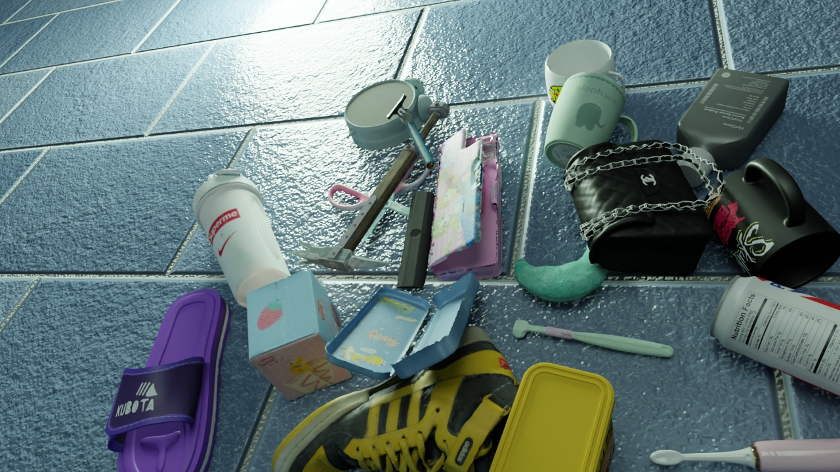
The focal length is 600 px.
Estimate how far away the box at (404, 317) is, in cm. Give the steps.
Edges: (326, 346), (467, 322)
Actual span: about 14.1 cm
Apparent span = sqrt((467 - 326)^2 + (346 - 322)^2) = 143 px
Distance from the camera = focal length * actual span / apparent span = 600 * 14.1 / 143 = 59.2 cm
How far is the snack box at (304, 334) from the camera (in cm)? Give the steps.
Edges: (275, 281), (314, 391)
Actual span: about 12.7 cm
Apparent span = sqrt((314 - 275)^2 + (391 - 281)^2) = 117 px
Distance from the camera = focal length * actual span / apparent span = 600 * 12.7 / 117 = 65.1 cm
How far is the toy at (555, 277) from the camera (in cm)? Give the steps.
Edges: (519, 284), (607, 271)
Actual span: about 9.6 cm
Apparent span = sqrt((607 - 519)^2 + (284 - 271)^2) = 89 px
Distance from the camera = focal length * actual span / apparent span = 600 * 9.6 / 89 = 64.7 cm
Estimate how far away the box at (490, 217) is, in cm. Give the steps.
Edges: (469, 138), (465, 274)
Actual span: about 16.9 cm
Apparent span = sqrt((469 - 465)^2 + (274 - 138)^2) = 136 px
Distance from the camera = focal length * actual span / apparent span = 600 * 16.9 / 136 = 74.6 cm
